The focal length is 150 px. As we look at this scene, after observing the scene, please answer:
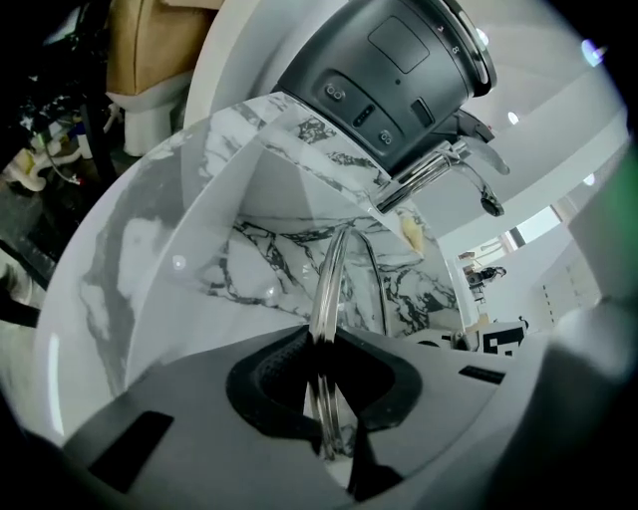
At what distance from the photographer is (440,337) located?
0.165 m

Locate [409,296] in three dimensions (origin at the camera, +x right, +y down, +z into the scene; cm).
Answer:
(22.6, 10.7, 33.1)

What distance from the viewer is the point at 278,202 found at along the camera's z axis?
0.659 feet

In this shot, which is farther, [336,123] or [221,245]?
[336,123]

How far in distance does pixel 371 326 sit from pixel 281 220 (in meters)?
0.278

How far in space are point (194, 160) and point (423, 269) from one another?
420mm

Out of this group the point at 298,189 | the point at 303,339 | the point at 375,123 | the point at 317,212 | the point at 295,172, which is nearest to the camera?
the point at 303,339

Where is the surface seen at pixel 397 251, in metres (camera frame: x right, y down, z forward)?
(0.166, -0.003, 0.293)

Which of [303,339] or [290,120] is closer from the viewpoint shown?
[303,339]

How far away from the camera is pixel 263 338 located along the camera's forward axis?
0.079 m

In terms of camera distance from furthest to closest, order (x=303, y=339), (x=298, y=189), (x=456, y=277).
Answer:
1. (x=456, y=277)
2. (x=298, y=189)
3. (x=303, y=339)

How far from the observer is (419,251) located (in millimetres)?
304

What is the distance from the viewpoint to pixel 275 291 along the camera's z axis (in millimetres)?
215

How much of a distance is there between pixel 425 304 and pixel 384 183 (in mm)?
277

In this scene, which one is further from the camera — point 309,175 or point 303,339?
point 309,175

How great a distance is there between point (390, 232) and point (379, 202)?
0.054 meters

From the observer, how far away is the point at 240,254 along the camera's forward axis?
0.207 meters

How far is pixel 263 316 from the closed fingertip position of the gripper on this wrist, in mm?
117

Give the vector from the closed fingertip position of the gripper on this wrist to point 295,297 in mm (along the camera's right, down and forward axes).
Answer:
(-42, 16, 119)

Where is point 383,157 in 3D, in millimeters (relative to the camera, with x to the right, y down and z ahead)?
(258, -374, 507)

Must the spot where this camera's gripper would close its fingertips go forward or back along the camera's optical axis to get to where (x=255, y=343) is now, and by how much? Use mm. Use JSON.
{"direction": "back", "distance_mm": 37}

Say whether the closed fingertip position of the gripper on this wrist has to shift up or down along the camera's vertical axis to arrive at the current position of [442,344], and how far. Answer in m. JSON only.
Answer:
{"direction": "down", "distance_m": 0.075}

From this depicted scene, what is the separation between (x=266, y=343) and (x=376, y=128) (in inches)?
24.66

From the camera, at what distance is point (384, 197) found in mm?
225

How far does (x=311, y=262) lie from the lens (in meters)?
0.281

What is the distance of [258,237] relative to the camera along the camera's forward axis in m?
0.237
